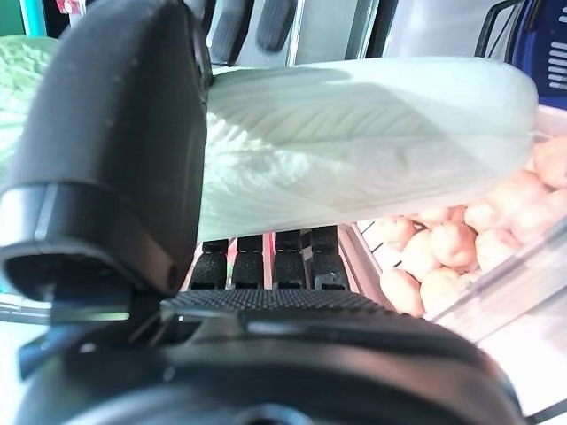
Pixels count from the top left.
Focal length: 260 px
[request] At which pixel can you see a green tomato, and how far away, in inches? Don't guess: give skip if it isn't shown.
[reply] skip
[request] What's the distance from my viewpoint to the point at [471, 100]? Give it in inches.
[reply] 3.6 in
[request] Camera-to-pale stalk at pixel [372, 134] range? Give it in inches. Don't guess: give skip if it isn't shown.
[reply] 3.8 in
